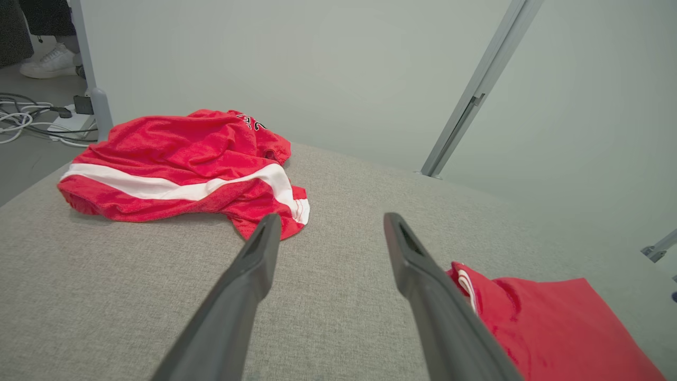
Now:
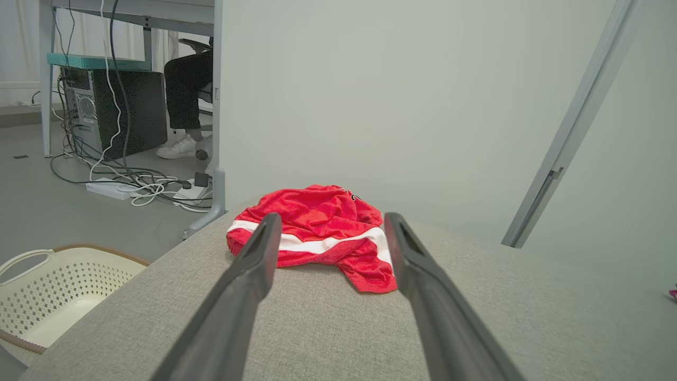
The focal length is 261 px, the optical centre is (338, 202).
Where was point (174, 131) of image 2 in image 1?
[40, 39]
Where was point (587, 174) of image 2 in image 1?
[506, 102]
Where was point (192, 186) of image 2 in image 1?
[73, 114]
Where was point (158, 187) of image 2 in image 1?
[25, 117]
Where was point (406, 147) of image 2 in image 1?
[330, 65]
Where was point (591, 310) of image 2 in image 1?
[488, 238]
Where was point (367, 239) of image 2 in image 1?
[258, 179]
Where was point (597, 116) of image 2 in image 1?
[524, 39]
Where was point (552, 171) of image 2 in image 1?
[474, 97]
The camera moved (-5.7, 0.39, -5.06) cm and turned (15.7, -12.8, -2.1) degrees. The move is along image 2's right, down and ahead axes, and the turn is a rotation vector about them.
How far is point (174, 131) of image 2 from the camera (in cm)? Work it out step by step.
In image 1: (40, 39)
Lens distortion: too large to triangulate
Estimated depth ≈ 180.3 cm
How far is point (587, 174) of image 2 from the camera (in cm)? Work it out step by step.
In image 1: (506, 102)
Lens distortion: too large to triangulate
Estimated depth ≈ 67.7 cm
